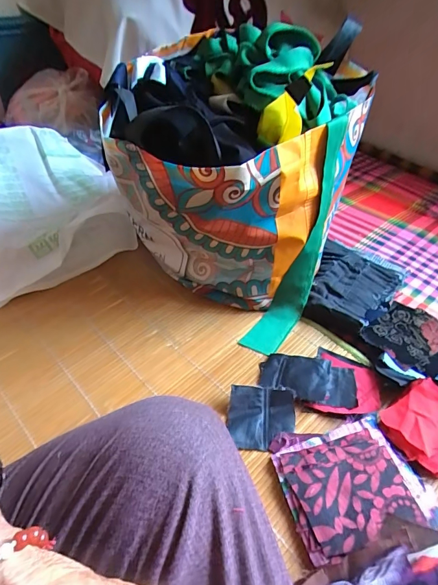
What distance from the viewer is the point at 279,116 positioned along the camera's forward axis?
434mm

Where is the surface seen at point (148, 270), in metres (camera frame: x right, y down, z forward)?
(-0.115, -0.037, 0.608)

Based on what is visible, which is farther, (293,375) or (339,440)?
(293,375)

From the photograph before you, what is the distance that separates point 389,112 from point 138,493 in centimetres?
108.4

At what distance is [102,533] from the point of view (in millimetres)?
229

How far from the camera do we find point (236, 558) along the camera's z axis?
0.235m

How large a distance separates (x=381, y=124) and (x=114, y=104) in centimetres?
83.8

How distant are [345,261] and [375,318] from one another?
12.3 centimetres

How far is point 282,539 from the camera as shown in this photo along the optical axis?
0.343 meters

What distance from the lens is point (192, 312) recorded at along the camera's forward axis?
1.814 ft

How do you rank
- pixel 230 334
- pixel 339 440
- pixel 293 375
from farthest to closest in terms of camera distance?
pixel 230 334 > pixel 293 375 > pixel 339 440

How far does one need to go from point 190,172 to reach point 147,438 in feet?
0.829

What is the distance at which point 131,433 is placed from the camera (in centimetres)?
25.4

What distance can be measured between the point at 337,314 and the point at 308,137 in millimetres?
227

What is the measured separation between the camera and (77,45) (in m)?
0.883

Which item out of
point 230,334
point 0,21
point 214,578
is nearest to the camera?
point 214,578

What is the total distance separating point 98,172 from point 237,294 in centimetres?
44.2

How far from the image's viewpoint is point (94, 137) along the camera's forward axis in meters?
0.805

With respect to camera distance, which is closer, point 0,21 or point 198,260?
point 198,260

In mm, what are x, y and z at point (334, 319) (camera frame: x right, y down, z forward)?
(158, 37, 507)

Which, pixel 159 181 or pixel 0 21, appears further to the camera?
pixel 0 21

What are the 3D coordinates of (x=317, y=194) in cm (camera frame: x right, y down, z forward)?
(12.2, -12.1, 46.2)

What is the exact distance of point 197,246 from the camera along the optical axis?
1.573ft
